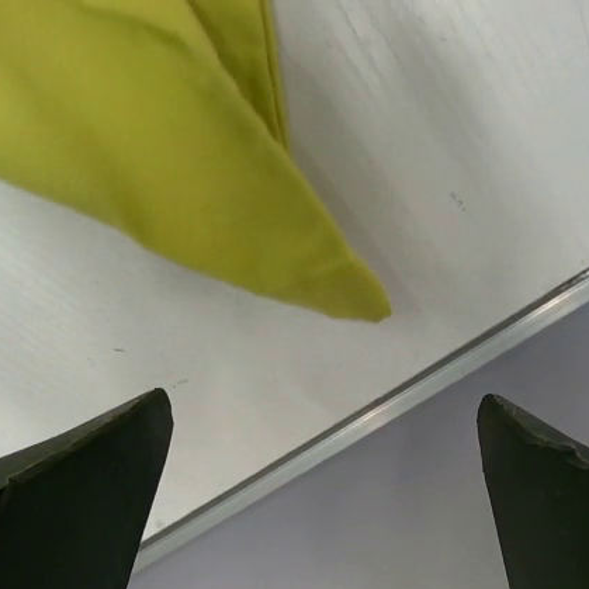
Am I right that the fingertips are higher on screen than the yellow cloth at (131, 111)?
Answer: No
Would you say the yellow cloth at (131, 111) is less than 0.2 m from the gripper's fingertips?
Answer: Yes
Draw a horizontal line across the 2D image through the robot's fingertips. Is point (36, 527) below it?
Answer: Yes
